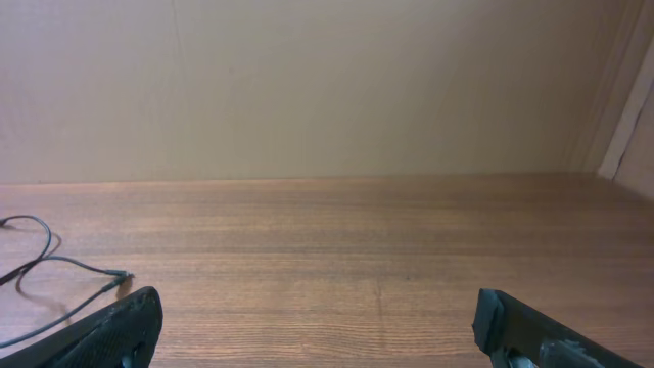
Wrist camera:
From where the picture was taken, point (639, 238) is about 0.44 m away.
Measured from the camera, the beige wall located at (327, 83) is 0.57 m away.
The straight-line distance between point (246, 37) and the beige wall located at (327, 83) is 0.15 m.
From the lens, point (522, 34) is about 0.54 m away.
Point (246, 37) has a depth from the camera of 0.53 m.
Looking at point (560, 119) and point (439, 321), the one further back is point (560, 119).
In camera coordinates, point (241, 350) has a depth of 0.30 m.
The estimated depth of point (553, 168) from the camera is 0.65 m.
